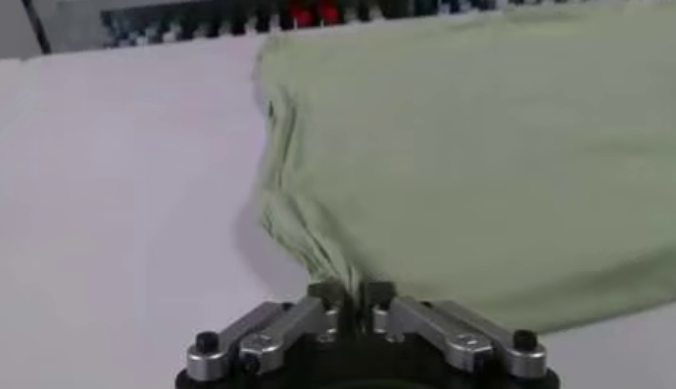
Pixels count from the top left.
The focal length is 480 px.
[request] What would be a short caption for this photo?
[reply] Robot gripper pinching fabric
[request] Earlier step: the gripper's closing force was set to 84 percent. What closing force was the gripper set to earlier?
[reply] The gripper's closing force was set to 84 percent.
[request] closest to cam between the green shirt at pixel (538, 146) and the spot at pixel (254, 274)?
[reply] The spot at pixel (254, 274).
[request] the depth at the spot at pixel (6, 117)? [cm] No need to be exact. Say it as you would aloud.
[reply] Forty-seven centimetres.
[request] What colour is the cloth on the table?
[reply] The cloth is pale green.
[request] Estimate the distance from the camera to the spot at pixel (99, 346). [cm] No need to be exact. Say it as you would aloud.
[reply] Twenty-five centimetres.
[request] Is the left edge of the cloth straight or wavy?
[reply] The left edge of the cloth is wavy and bunched up.
